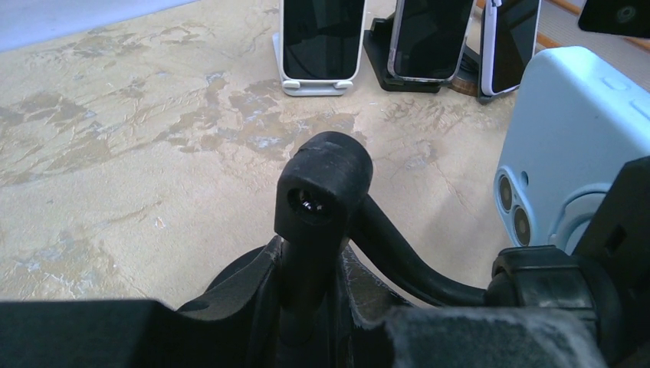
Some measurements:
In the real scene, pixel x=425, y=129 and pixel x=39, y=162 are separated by 32 centimeters, point to point.
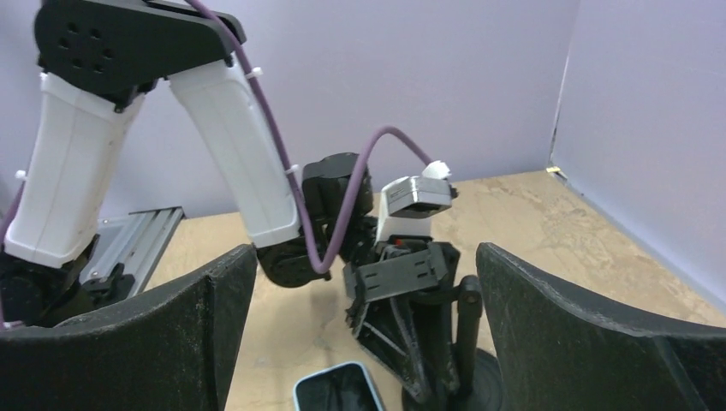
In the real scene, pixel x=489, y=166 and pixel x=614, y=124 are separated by 23 centimeters, point to point.
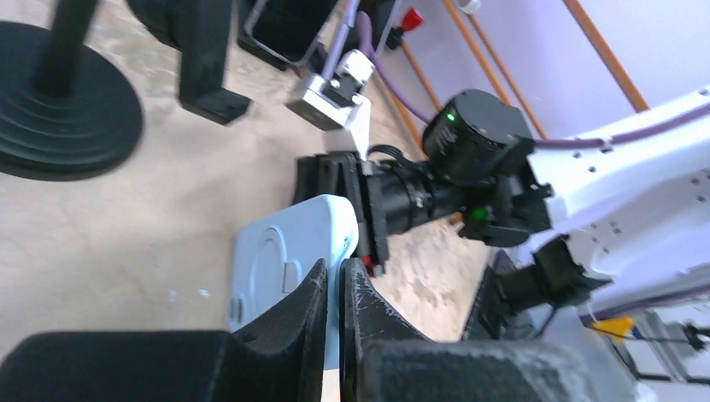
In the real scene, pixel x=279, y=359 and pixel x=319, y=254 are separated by 11 centimeters, point to point.
